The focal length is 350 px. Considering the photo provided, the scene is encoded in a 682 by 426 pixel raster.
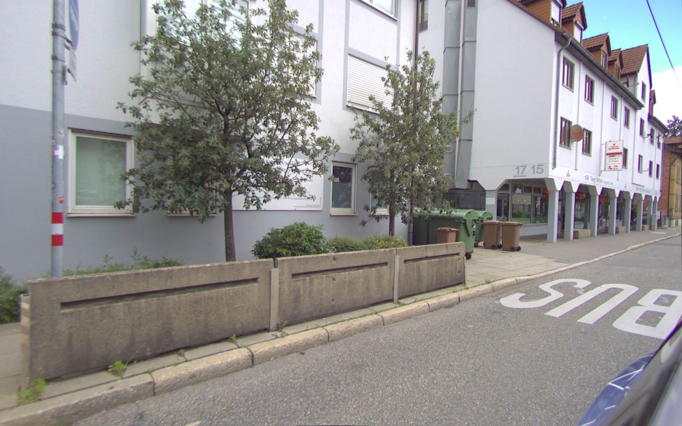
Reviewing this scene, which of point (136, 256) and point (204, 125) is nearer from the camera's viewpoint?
point (204, 125)

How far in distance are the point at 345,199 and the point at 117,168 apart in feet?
17.7

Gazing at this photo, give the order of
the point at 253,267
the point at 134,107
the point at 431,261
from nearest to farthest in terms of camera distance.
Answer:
the point at 134,107, the point at 431,261, the point at 253,267

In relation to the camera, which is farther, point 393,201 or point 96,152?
point 393,201

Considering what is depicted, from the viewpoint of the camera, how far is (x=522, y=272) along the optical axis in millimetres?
8337

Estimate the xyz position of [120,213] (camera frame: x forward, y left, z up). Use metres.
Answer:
(6.09, 3.73, -0.07)

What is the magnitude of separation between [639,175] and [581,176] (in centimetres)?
1290

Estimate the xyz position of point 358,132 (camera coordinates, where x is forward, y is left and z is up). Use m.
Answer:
(9.66, -0.61, 2.01)

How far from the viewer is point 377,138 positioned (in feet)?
27.6

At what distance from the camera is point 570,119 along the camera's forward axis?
17330 millimetres

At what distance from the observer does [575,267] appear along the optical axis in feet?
32.2

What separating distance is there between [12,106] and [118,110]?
4.47 ft

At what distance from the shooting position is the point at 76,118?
225 inches

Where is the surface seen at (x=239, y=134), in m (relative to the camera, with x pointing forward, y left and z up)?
(6.09, 1.66, 1.23)

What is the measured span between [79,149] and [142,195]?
181 cm

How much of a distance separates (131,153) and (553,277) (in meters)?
9.32

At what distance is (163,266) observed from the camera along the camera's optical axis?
5542 mm

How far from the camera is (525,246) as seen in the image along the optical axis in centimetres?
1417

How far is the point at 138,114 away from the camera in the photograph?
632 cm

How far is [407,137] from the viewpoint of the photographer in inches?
359

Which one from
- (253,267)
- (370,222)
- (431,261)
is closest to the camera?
(431,261)

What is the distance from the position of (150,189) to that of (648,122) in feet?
120

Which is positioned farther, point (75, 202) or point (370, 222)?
point (370, 222)
